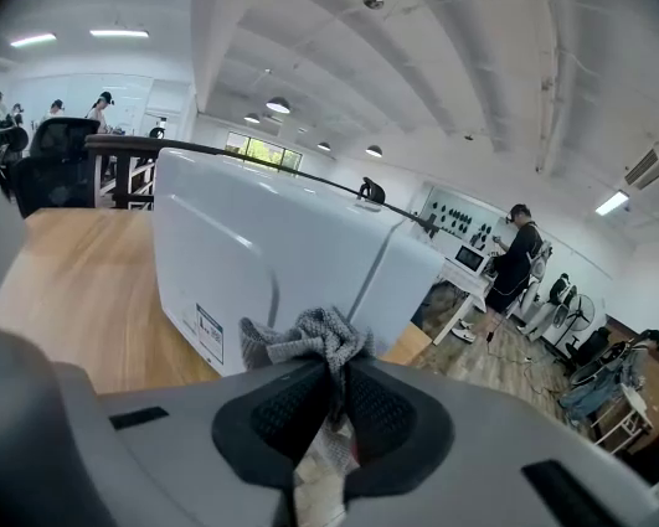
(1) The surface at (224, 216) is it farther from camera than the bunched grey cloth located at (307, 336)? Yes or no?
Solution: yes
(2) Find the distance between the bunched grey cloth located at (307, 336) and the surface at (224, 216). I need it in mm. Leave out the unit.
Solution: 105
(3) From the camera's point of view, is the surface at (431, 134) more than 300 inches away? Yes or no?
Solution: no
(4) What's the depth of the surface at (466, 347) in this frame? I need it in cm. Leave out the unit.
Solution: 175.9
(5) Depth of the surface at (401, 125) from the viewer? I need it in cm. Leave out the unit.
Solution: 477.8
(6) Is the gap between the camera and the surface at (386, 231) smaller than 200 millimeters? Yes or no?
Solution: yes
